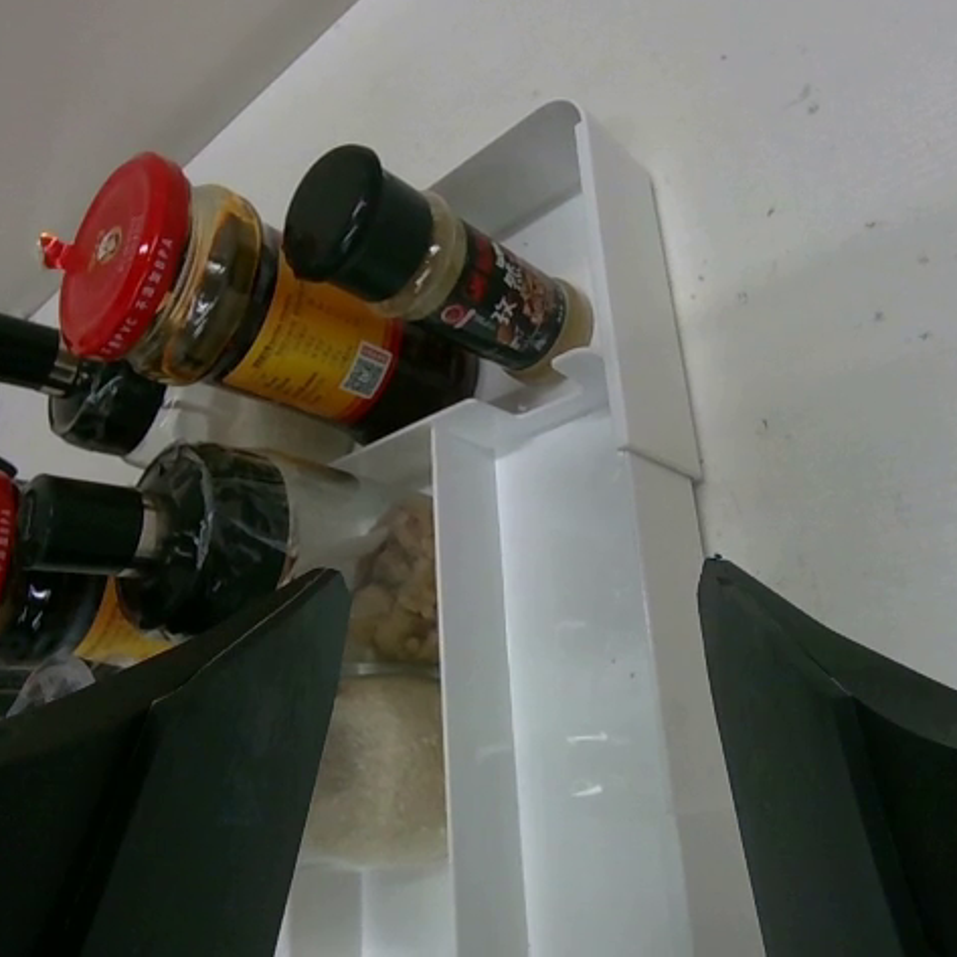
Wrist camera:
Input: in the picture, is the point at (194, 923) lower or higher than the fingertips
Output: lower
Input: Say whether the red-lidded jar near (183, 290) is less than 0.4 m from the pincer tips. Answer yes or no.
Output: yes
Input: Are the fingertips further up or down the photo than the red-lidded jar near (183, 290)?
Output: down
